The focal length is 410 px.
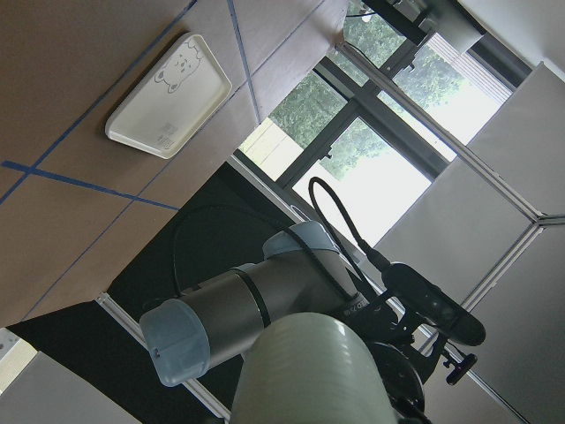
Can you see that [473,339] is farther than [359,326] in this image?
No

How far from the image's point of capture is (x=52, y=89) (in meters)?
0.50

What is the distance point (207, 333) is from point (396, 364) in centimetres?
18.3

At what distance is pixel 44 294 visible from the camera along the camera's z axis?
38.10 inches

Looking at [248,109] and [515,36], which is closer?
[248,109]

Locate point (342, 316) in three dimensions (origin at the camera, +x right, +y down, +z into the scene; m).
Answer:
(0.066, 0.112, 0.449)

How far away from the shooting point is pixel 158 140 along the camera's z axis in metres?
0.84

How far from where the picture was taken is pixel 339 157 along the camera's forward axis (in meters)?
2.79

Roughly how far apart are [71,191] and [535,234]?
4.339 ft

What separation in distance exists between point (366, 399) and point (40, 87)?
509 mm

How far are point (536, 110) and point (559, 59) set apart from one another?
0.994ft

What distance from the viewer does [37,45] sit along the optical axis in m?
0.43

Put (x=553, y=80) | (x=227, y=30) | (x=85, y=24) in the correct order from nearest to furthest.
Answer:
(x=85, y=24)
(x=227, y=30)
(x=553, y=80)

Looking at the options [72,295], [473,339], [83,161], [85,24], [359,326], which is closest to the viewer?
[473,339]

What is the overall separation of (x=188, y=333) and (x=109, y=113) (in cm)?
40.0

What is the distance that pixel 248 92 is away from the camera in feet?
3.51

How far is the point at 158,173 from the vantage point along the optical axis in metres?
0.98

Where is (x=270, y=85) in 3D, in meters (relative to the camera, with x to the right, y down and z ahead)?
(-0.035, -0.367, 1.168)

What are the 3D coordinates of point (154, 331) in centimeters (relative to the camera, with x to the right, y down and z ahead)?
(-12.4, 11.3, 39.6)

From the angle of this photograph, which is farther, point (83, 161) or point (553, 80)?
point (553, 80)

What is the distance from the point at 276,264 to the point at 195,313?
113 mm

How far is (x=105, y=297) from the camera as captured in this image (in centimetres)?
134.5

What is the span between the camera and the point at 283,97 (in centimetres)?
137.9
